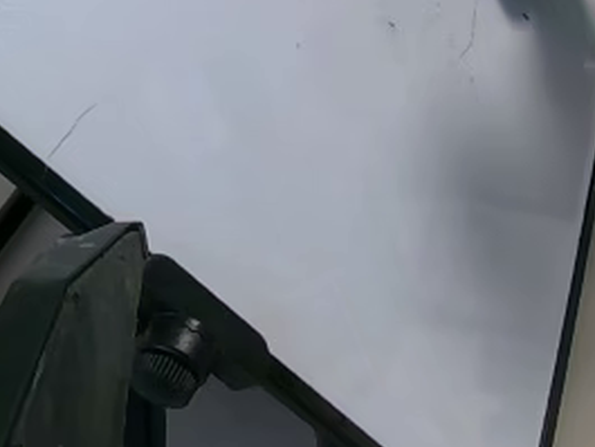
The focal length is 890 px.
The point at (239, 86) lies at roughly 18.9 cm from the camera.
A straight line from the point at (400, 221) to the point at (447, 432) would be 5.0 cm long.
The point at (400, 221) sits 21.3 cm from the camera.
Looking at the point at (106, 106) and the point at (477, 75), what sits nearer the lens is the point at (106, 106).
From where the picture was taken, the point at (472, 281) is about 22.4 cm away.
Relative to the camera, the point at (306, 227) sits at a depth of 19.0 cm.
